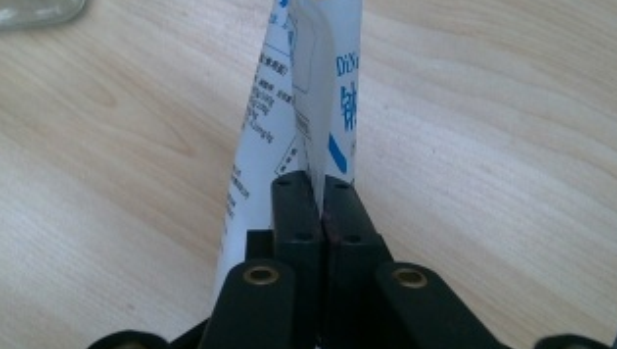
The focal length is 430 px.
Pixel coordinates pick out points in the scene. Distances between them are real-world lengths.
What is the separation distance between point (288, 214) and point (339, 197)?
0.61 inches

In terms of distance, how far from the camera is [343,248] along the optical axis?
7.9 centimetres

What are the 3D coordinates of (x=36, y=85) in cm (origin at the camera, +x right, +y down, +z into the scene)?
(-14.3, -4.7, 21.4)

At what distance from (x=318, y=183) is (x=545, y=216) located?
169 millimetres

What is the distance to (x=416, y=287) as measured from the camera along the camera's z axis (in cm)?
7.2

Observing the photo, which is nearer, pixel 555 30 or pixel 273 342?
pixel 273 342

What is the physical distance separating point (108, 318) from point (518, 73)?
0.245 m

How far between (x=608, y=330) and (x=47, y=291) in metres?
0.275

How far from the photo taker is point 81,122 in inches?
8.36

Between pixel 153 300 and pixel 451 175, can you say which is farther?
pixel 451 175

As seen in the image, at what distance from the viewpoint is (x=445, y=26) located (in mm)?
240

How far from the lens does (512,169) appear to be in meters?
0.228

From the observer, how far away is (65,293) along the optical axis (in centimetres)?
19.6

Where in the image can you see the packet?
(320, 77)

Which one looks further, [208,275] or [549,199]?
[549,199]

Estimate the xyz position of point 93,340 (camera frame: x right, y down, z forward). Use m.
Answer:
(-0.104, 0.080, 0.193)

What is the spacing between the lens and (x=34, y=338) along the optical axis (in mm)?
191

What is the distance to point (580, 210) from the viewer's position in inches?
8.91
